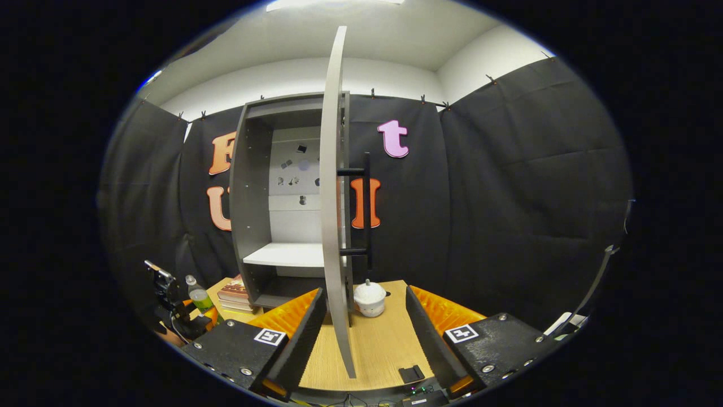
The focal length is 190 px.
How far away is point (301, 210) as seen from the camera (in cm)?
64.9

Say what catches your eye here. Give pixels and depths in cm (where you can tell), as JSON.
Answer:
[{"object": "bottle", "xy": [197, 294]}, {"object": "small white lidded pot", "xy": [369, 298], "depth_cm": 61.1}]

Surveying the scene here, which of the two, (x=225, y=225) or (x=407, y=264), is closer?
(x=225, y=225)

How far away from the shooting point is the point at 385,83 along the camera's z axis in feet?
3.380

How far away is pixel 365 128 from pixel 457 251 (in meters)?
1.010

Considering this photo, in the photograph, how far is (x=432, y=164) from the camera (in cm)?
97.4

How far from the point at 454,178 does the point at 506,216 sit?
430 millimetres

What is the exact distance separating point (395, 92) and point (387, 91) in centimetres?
6.2

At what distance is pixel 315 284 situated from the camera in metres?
0.677

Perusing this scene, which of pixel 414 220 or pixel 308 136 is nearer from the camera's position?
pixel 308 136

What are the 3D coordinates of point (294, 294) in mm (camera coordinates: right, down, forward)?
(-265, 381, 590)

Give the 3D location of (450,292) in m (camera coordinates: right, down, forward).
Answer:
(0.595, 0.653, 1.005)

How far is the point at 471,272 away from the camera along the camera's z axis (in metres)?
0.885

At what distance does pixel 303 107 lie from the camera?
19.02 inches

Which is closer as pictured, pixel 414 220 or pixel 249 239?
pixel 249 239

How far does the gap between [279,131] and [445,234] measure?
3.437 ft

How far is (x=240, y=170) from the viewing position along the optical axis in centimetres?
49.1

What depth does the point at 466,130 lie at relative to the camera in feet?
3.003
